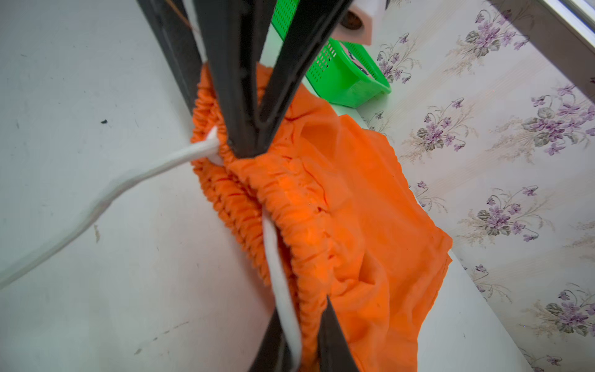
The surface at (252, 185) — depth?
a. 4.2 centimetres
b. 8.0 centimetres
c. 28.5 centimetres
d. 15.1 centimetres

b

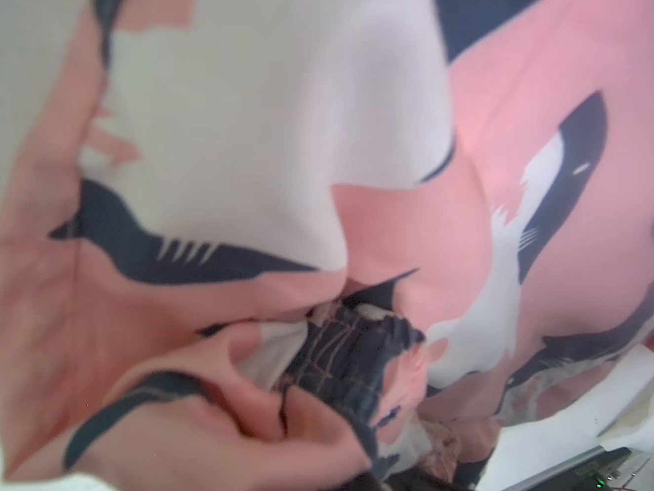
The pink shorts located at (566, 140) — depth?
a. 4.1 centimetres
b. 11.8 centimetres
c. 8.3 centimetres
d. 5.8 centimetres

b

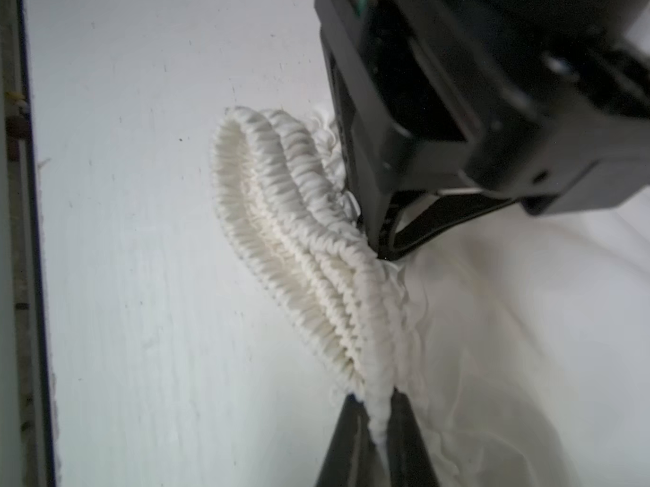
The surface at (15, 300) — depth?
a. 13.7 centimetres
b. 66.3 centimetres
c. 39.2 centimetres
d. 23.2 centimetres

a

